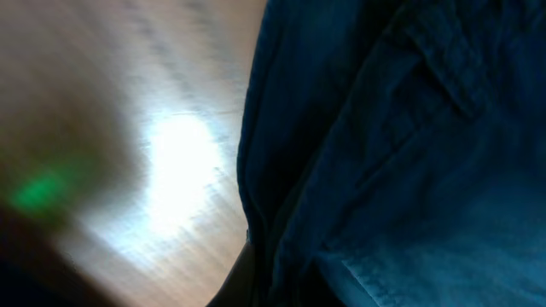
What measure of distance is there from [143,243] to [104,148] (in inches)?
1.82

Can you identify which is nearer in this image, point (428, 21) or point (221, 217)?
point (428, 21)

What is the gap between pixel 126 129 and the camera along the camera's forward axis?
101 mm

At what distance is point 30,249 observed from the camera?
0.126 meters

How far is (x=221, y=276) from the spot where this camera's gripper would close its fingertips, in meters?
0.050

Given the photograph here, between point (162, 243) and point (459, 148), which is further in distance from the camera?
point (162, 243)

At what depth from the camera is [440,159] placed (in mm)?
97

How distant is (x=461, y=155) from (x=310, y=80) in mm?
60

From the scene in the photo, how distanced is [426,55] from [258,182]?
0.219 ft

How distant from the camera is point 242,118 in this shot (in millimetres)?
95

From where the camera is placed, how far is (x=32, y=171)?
4.31 inches

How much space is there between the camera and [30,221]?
0.391ft

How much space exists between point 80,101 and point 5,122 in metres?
0.031

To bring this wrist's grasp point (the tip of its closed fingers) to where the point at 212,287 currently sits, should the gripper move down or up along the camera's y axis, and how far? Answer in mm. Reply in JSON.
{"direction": "down", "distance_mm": 31}

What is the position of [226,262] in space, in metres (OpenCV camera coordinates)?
(-0.022, 0.050, 0.127)

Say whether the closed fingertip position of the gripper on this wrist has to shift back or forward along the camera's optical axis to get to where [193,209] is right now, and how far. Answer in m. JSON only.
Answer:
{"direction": "forward", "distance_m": 0.020}

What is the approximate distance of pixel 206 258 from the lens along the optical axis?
126mm

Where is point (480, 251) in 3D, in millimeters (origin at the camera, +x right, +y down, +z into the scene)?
(87, 41, 116)

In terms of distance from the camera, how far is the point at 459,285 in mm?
125

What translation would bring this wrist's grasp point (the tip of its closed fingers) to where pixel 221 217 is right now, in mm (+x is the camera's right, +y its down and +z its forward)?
(-22, -7, 22)

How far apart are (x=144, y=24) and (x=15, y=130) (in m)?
0.066

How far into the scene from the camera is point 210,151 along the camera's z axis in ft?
0.344

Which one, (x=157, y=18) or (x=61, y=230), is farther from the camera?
(x=61, y=230)

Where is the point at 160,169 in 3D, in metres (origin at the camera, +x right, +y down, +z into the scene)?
(-0.045, 0.006, 0.108)
